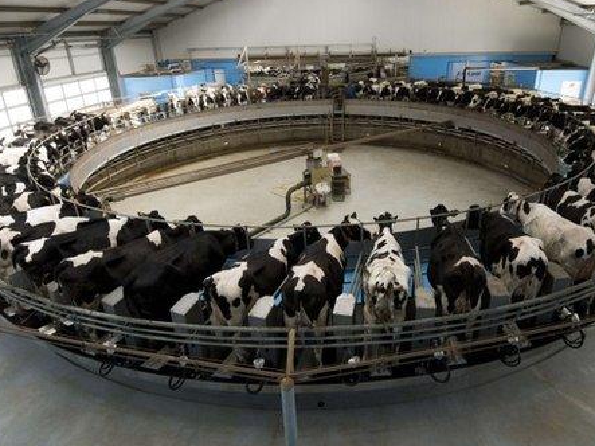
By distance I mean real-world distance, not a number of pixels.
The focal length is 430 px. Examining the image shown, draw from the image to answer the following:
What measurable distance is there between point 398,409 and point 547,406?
5.62 feet

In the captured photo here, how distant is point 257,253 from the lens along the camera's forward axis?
19.2 feet

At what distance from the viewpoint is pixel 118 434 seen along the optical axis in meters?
4.94

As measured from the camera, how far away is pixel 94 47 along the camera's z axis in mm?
22429

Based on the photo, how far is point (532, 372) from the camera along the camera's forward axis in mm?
5318

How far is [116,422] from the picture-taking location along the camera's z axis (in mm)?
5104

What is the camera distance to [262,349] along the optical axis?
4.98 metres

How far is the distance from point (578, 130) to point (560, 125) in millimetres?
1152

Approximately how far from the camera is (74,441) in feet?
16.1

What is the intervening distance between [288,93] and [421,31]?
35.5 ft

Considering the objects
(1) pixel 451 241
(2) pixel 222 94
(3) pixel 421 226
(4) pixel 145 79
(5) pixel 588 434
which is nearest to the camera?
(5) pixel 588 434

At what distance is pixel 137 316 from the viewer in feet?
17.5

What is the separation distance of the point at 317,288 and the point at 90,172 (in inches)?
403

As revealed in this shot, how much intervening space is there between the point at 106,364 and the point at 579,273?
243 inches

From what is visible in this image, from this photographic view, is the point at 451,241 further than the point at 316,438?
Yes

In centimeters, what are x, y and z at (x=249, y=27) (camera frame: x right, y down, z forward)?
(-283, -1157, 2565)

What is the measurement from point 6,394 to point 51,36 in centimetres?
1574

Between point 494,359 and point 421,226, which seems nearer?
point 494,359

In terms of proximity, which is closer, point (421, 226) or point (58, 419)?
point (58, 419)

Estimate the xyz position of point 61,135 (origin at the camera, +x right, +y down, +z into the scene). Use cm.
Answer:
(-697, -260, 1309)

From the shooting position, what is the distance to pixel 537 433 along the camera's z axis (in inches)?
181

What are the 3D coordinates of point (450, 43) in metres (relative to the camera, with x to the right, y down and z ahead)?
(8.66, -10.12, 23.94)

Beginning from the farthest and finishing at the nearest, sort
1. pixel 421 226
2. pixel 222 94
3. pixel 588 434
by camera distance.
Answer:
pixel 222 94
pixel 421 226
pixel 588 434
